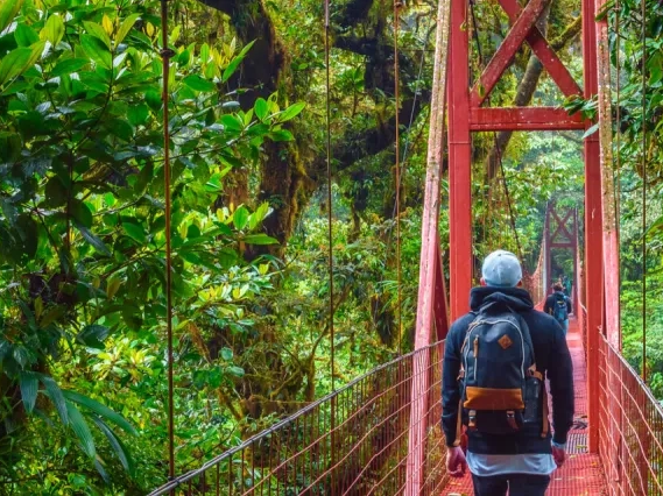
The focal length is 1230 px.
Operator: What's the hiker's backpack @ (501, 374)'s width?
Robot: 0.3 meters
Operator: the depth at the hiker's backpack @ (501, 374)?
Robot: 4.9 meters
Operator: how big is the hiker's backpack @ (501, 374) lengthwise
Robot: 0.5 meters
